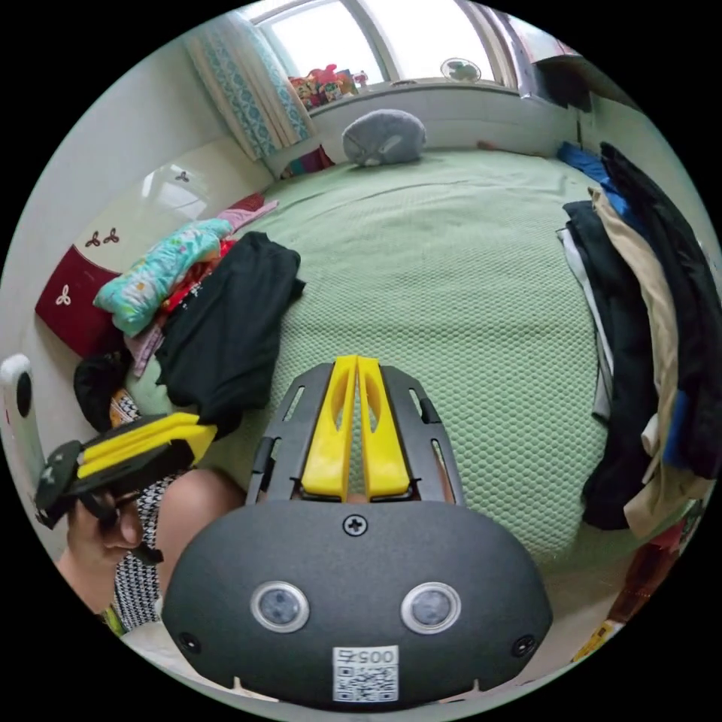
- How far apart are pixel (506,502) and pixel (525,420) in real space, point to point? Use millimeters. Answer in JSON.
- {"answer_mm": 74}
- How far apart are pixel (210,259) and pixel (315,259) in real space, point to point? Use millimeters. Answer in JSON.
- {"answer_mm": 531}
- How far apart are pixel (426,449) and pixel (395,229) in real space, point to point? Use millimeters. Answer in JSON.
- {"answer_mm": 416}
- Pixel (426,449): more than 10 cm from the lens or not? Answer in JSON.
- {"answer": false}
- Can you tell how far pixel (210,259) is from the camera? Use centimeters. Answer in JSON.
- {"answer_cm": 58.6}
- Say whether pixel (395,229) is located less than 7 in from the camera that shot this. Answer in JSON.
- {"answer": false}
